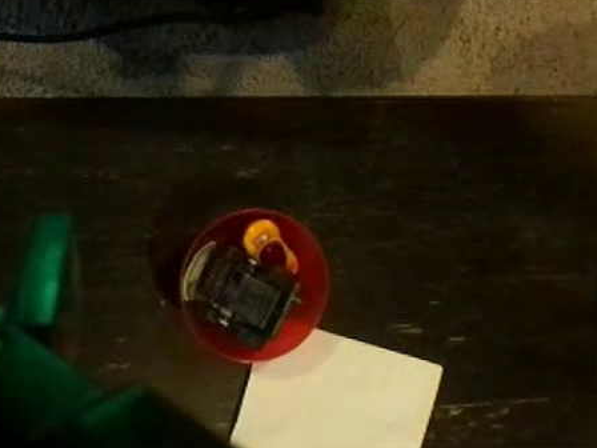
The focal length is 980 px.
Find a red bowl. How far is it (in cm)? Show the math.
Position in the image: (309, 304)
Edges: (193, 332), (310, 234)
Apparent size = sqrt((310 - 193)**2 + (332 - 234)**2) = 153 px
True size ~ 12.3 cm
Distance from the camera = focal length * true size / apparent size = 980 * 12.3 / 153 = 78.8 cm
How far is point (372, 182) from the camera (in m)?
0.815
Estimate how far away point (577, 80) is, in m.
1.267
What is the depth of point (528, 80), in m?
1.257
